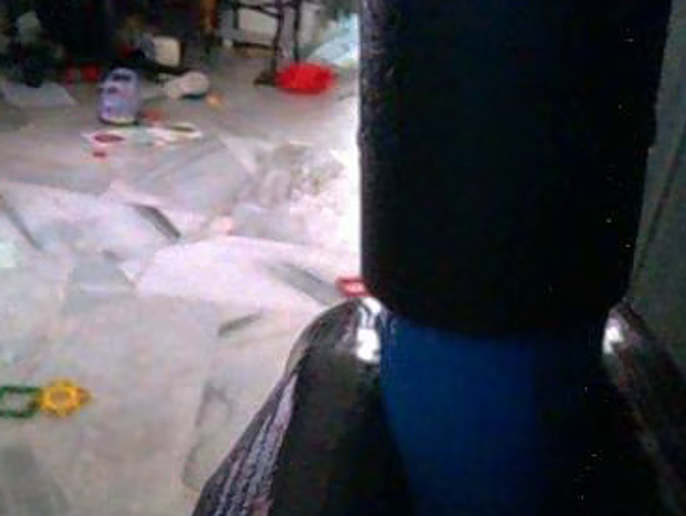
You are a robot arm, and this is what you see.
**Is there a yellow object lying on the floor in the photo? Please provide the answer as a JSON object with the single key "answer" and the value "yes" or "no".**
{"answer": "yes"}

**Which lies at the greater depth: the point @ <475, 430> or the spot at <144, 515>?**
The spot at <144, 515>

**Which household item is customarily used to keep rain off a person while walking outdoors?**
An umbrella

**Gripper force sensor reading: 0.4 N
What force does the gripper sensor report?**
The gripper sensor reports a force of 0.4 N.

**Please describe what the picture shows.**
The picture shows a large, dark, rounded object with a blue section beneath it in the foreground, and a pale floor scattered with various small, colourful items behind it.

